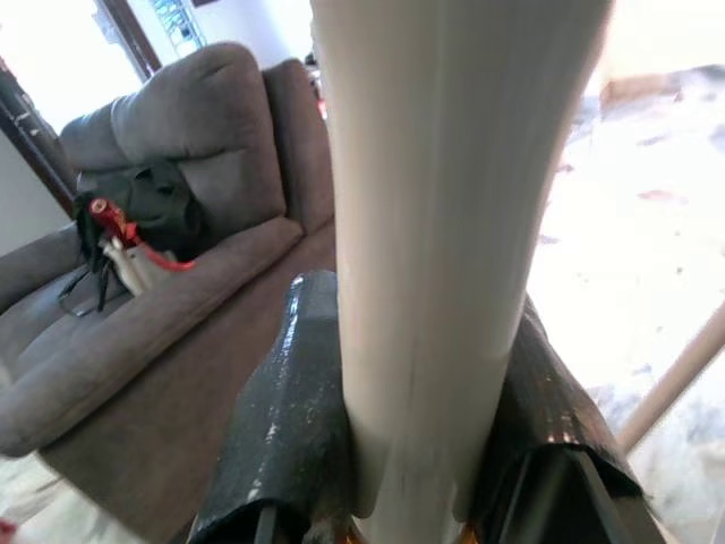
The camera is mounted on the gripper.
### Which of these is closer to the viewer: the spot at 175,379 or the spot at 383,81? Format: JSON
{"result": "spot at 383,81"}

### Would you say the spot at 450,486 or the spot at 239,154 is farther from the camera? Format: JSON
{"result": "spot at 239,154"}

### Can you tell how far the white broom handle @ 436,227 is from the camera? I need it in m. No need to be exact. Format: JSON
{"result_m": 0.06}

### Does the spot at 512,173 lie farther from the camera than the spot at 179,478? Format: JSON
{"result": false}

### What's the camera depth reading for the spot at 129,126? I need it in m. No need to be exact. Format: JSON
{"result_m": 1.14}

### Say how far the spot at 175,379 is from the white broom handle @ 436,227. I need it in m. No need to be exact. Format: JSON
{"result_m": 0.88}

